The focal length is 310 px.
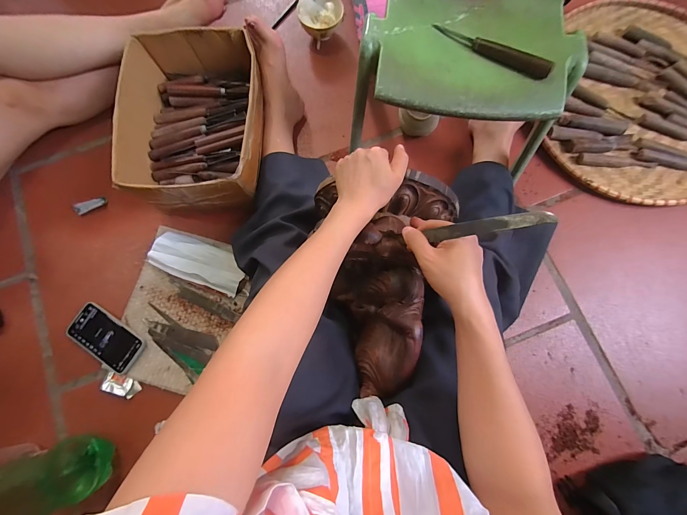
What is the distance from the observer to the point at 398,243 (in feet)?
1.30

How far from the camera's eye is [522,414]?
30.7cm

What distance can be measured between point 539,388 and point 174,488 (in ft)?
2.08

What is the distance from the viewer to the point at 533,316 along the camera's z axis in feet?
1.99

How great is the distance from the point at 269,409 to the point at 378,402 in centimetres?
21.0

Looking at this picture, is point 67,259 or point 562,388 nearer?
point 562,388

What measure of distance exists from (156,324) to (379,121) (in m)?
0.64

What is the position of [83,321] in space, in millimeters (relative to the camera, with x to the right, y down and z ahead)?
(-522, 128, 619)

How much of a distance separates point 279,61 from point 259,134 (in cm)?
15.0

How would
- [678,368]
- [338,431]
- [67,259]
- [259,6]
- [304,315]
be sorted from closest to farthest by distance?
[304,315]
[338,431]
[678,368]
[67,259]
[259,6]

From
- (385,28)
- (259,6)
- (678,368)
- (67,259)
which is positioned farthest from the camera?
(259,6)

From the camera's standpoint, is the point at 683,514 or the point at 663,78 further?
the point at 663,78

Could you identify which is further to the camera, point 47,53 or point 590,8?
point 590,8

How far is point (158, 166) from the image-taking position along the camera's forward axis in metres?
0.62

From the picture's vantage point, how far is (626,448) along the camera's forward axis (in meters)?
0.55

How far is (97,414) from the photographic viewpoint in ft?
1.91

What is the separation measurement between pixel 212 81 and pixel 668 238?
98.3 centimetres

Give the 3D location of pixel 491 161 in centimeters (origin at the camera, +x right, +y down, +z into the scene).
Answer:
(29.8, -19.3, 62.0)

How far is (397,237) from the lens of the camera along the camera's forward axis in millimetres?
395

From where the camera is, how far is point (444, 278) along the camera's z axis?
1.057ft

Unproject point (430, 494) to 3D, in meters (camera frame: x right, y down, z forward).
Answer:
(0.076, 0.205, 0.267)

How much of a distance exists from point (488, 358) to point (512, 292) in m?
0.28

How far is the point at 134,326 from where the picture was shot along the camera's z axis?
0.62m
